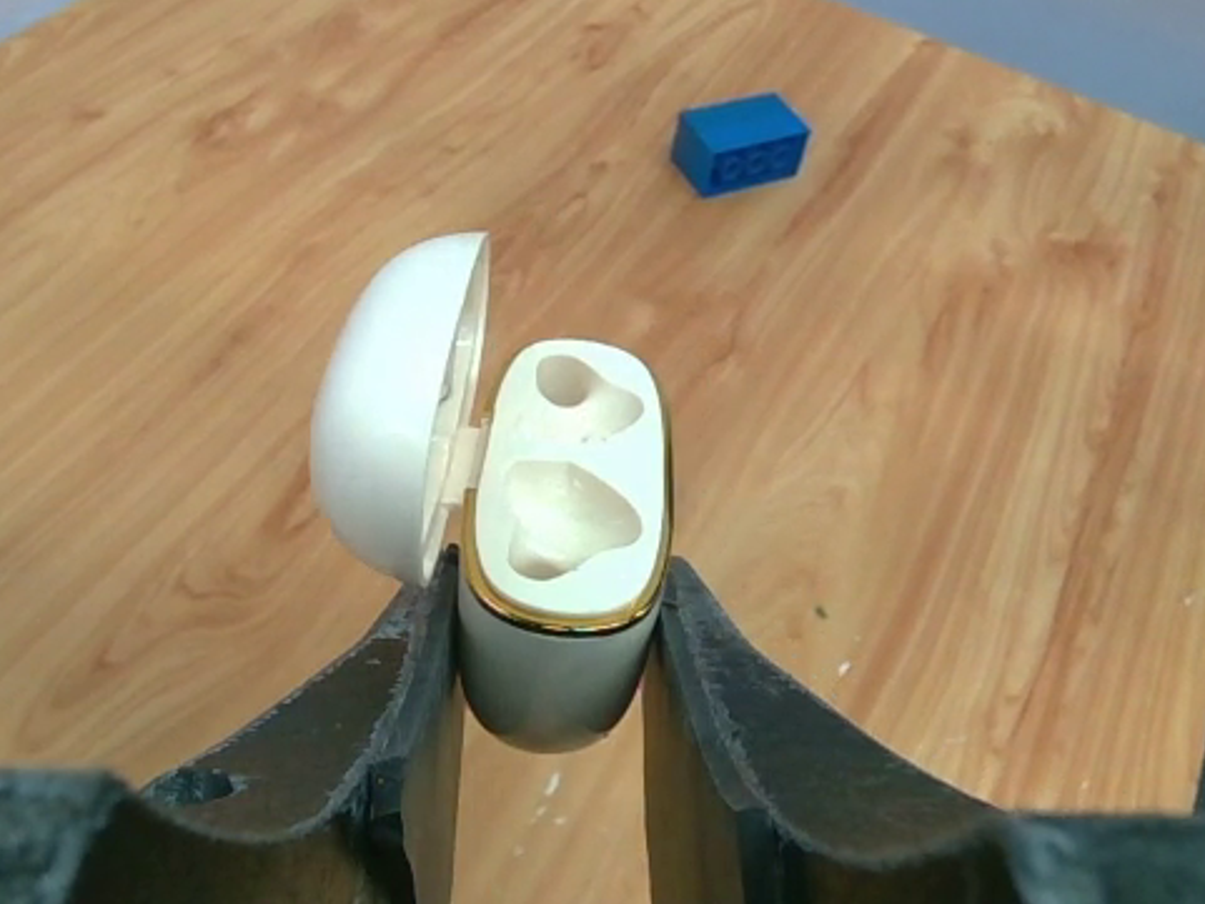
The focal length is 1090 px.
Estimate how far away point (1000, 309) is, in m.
0.57
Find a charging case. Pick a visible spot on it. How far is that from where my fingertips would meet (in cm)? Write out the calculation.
Where the fingertips would meet: at (560, 575), depth ≈ 14.9 cm
Charging case: at (547, 464), depth ≈ 12.3 cm
Ahead = object depth − fingertip depth = 12.3 − 14.9 = -2.6 cm
Right of the fingertips ≈ -0.1 cm
Down from the fingertips ≈ -1.6 cm
Total distance = √(ahead² + right² + down²) = √((-2.6)² + (-0.1)² + (-1.6)²) = 3.1 cm
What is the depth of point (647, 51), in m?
0.68
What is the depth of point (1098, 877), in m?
0.03
